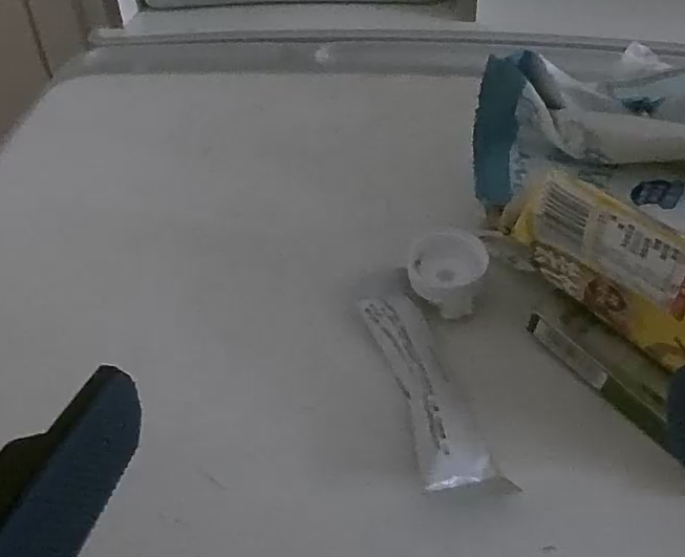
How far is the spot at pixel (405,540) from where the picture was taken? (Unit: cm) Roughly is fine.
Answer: ~19 centimeters
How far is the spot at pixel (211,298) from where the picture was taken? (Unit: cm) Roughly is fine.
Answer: ~26 centimeters
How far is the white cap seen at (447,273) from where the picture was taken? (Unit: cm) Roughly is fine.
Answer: ~24 centimeters
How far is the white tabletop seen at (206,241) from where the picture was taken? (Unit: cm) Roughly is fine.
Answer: ~28 centimeters
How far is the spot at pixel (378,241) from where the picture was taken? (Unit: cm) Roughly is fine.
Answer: ~28 centimeters
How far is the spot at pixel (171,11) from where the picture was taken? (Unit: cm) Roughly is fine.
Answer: ~44 centimeters
